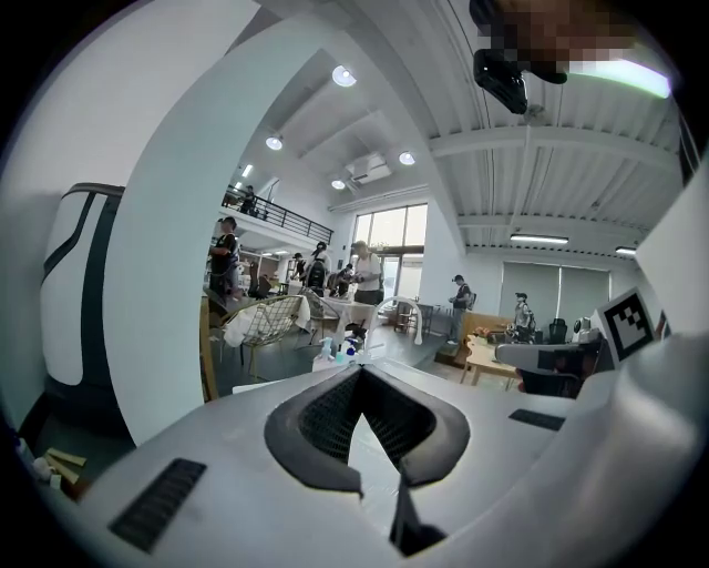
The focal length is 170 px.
Query: hey which is further back, the spot at pixel (440,303) or the spot at pixel (339,170)
A) the spot at pixel (440,303)
B) the spot at pixel (339,170)
Result: B
Query: What's the distance from my viewpoint to the spot at pixel (338,249)?
A) 41.23 meters
B) 6.73 meters
C) 12.31 meters
D) 22.53 meters
Result: B
Query: Okay, how far behind the spot at pixel (478,159) does the spot at pixel (492,283) sit?
A) 2.28 meters
B) 1.06 meters
Result: A
Query: In this image, which is closer: the spot at pixel (444,274) or the spot at pixel (482,196)?
A) the spot at pixel (482,196)
B) the spot at pixel (444,274)
Result: A
